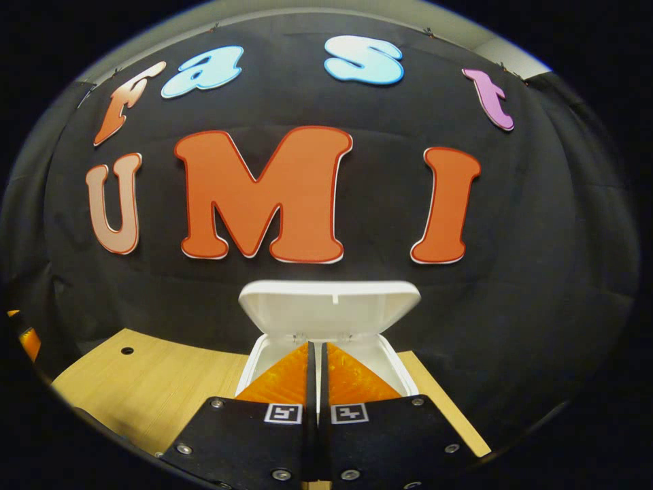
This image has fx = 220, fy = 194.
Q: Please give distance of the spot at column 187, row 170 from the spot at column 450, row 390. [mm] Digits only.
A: 1092
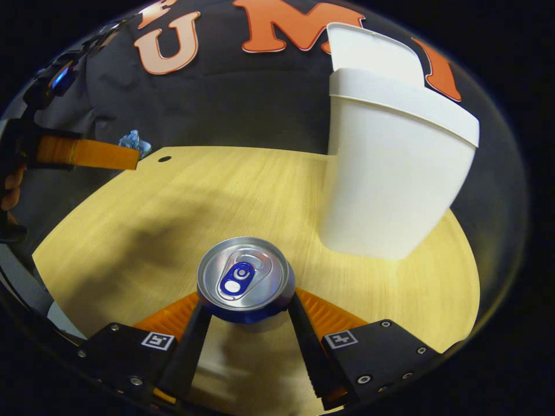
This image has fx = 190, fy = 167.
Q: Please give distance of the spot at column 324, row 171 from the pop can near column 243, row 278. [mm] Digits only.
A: 472
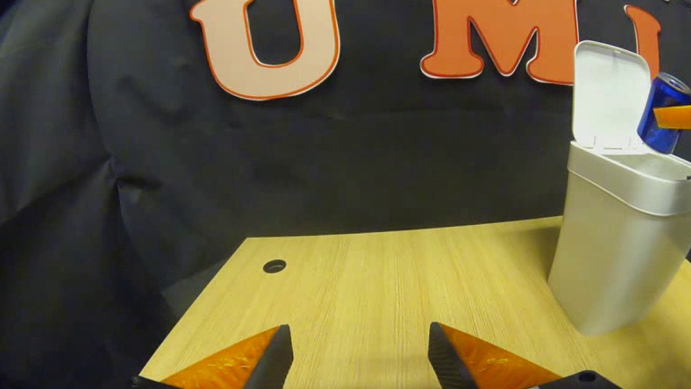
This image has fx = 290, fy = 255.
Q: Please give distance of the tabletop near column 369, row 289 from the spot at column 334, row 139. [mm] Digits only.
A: 313
